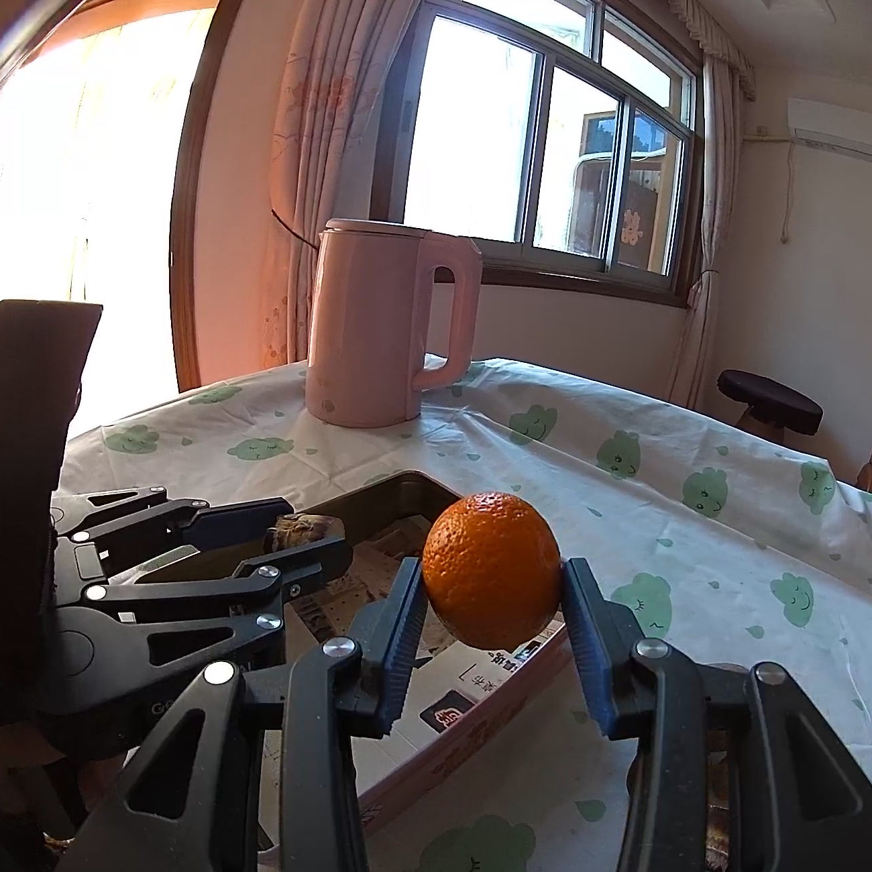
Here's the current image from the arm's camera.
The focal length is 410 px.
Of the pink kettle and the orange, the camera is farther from the pink kettle.
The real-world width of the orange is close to 1.4 inches.
